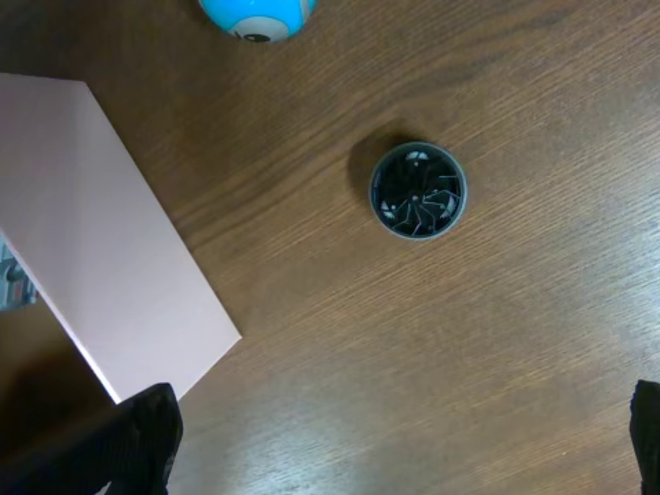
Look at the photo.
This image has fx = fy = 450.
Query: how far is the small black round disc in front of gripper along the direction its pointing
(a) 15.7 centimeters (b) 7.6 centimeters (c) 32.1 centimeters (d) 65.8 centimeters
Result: (a)
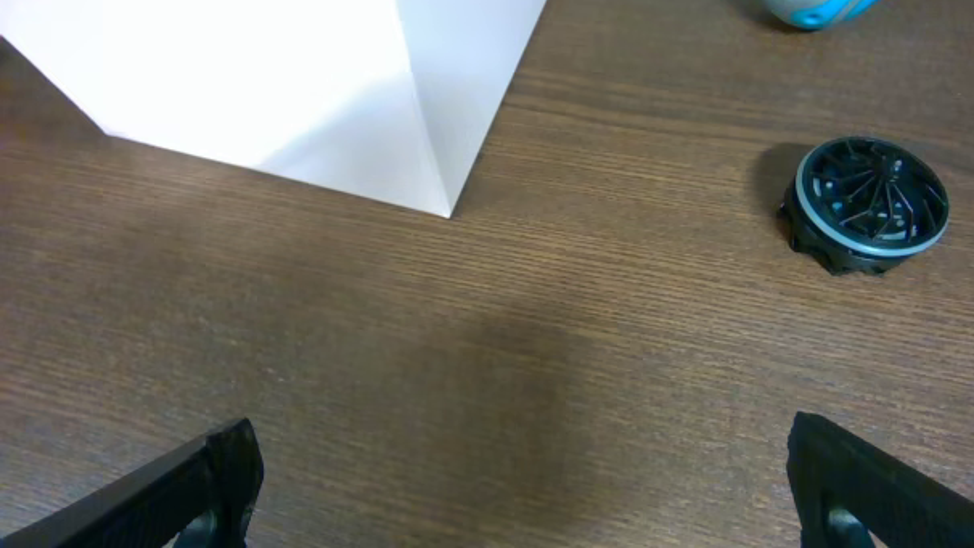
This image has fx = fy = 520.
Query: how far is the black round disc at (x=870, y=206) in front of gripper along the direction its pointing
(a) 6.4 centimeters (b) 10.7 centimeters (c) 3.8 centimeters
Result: (b)
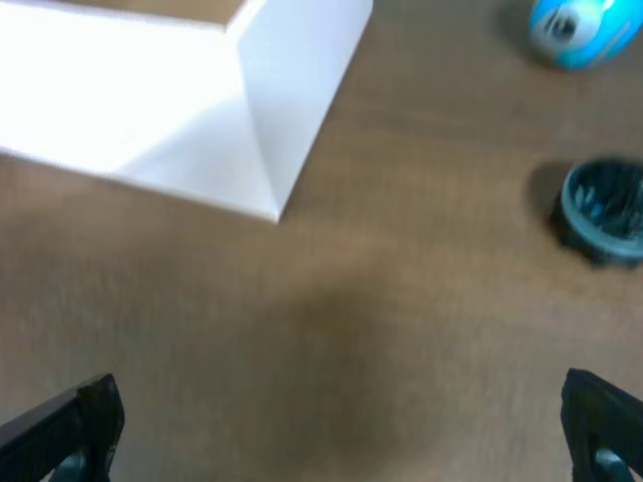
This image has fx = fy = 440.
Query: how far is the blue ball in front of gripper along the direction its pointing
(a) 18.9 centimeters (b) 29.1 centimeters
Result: (a)
